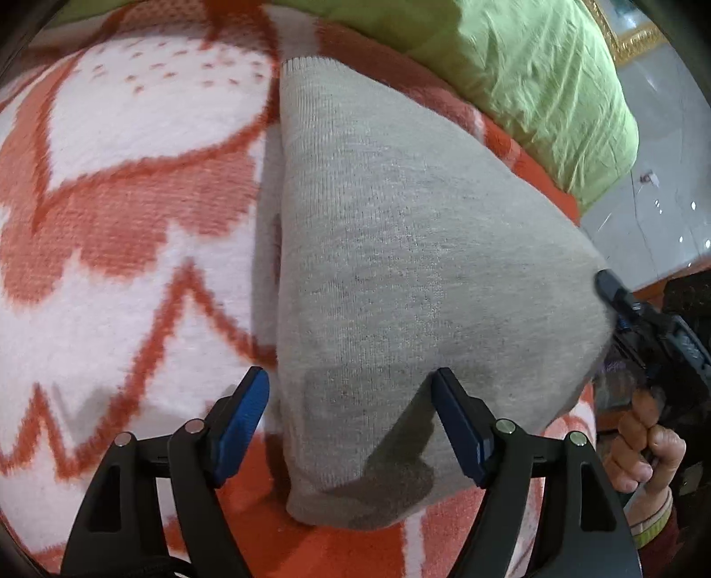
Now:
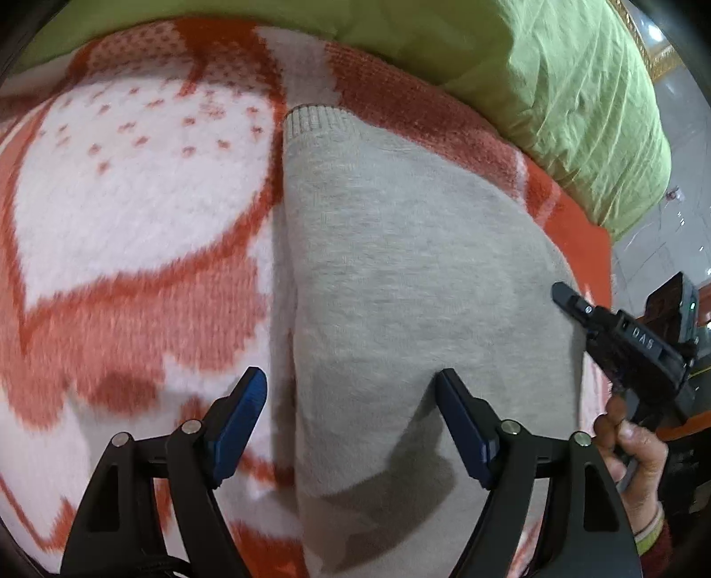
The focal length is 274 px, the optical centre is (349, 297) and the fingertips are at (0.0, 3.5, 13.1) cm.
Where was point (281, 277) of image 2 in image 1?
[274, 174]
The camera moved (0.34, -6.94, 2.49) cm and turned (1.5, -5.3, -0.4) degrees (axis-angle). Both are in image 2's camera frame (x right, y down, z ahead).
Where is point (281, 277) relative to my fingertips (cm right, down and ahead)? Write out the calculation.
In image 1: (274, 174)
Lens distortion: too large to triangulate
Depth: about 14.2 cm
Right of the camera = (x - centre x) * depth / focal length = (281 - 349) * 14.2 / 274 = -3.5 cm
Down from the camera = (y - centre y) * depth / focal length = (277 - 297) * 14.2 / 274 = -1.0 cm
Offset = (right, down, depth) - fingertips = (-3.5, -1.0, 14.2) - (0.0, 3.5, 13.1) = (-3.5, -4.5, 1.1) cm
Between the fingers? no
